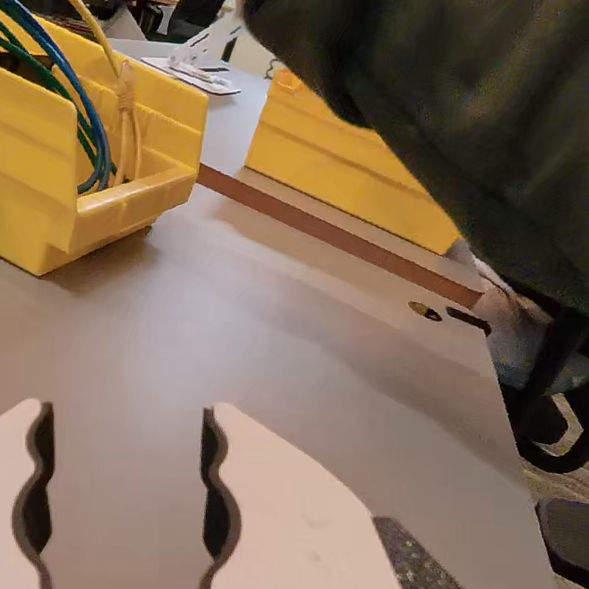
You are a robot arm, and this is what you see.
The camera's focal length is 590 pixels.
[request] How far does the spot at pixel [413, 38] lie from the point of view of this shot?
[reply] around 0.352 m
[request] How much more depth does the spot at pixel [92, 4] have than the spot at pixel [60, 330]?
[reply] around 3.540 m
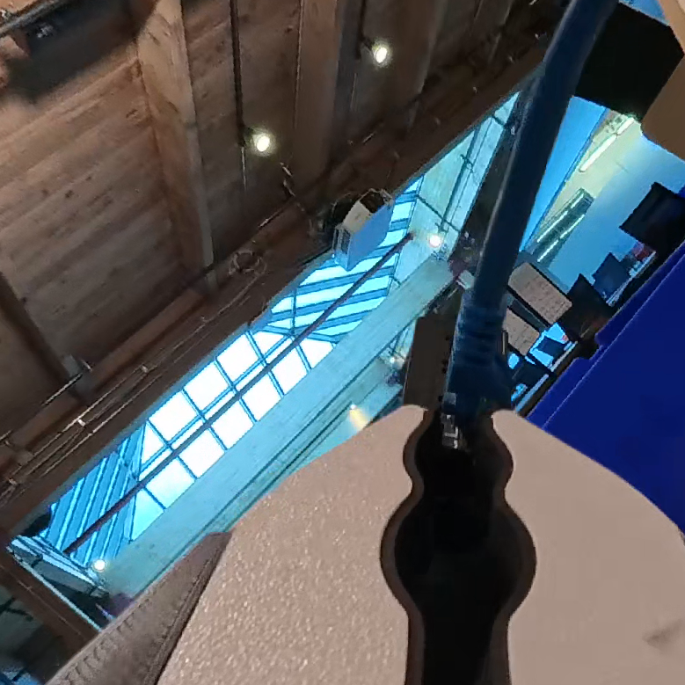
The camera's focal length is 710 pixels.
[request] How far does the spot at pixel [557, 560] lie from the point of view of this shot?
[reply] around 0.084 m
